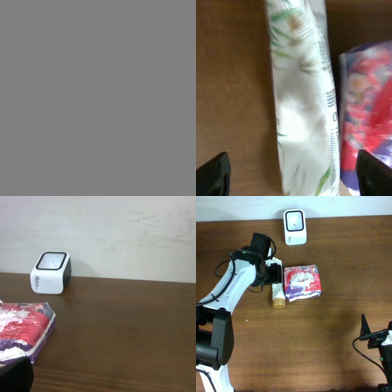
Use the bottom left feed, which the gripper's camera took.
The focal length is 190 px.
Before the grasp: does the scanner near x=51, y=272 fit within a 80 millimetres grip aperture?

no

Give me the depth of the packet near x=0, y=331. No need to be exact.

The packet near x=0, y=331 sits about 286 millimetres away.

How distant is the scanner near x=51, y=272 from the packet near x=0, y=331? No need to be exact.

Around 248 millimetres.

